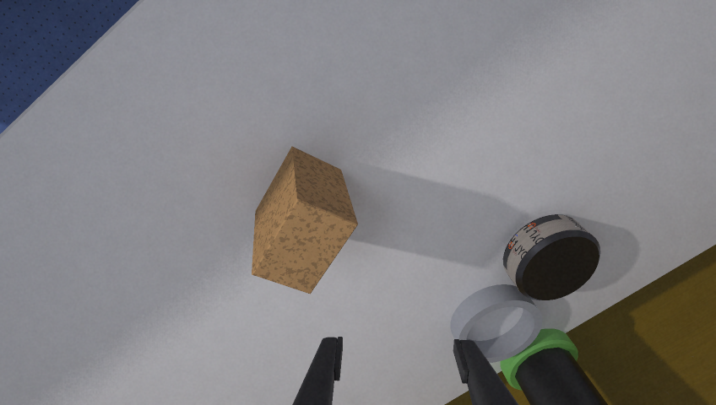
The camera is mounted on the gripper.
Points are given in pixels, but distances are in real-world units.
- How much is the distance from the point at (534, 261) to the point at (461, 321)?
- 10cm
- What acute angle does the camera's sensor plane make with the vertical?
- 58°
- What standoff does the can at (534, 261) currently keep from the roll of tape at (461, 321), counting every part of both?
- 1cm
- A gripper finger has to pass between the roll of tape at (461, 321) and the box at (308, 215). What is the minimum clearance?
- 20cm
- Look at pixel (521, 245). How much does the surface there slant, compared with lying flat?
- 90°
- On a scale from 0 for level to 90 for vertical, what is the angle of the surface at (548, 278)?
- 0°
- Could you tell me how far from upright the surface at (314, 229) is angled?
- 90°
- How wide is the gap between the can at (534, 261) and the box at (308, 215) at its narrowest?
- 19cm
